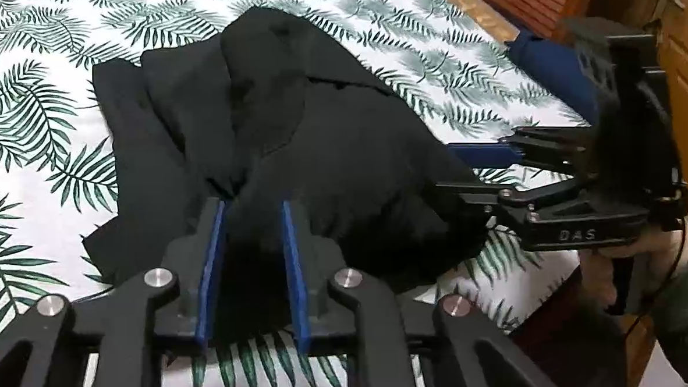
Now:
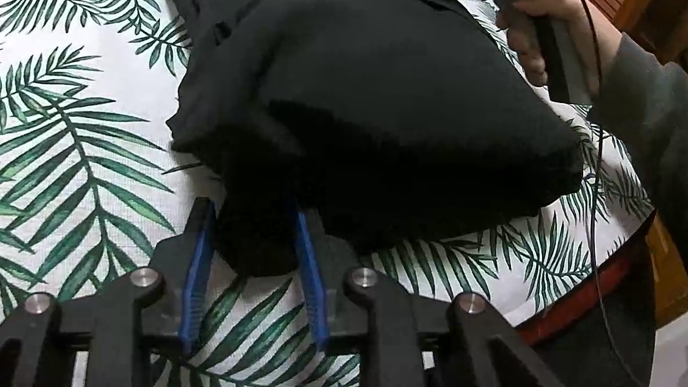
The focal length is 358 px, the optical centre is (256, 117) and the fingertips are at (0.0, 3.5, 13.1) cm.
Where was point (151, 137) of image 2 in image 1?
[58, 275]
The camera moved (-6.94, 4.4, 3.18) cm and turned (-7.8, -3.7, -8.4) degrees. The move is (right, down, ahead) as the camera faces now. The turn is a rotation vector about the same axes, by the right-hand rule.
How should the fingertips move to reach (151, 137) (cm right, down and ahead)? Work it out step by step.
Match in image 1: (58, 275)
Lens distortion: too large to triangulate
Estimated depth ≈ 16.2 cm
Right of the camera = (x − centre x) × depth ÷ focal length = (151 − 256) × 16.2 ÷ 358 = -4.8 cm
Down from the camera = (y − centre y) × depth ÷ focal length = (137 − 117) × 16.2 ÷ 358 = 0.9 cm
From the fingertips = (right, down, depth) − fingertips = (-4.8, 0.9, 16.2) − (0.0, 3.5, 13.1) = (-4.8, -2.6, 3.1) cm
Between the fingers? no
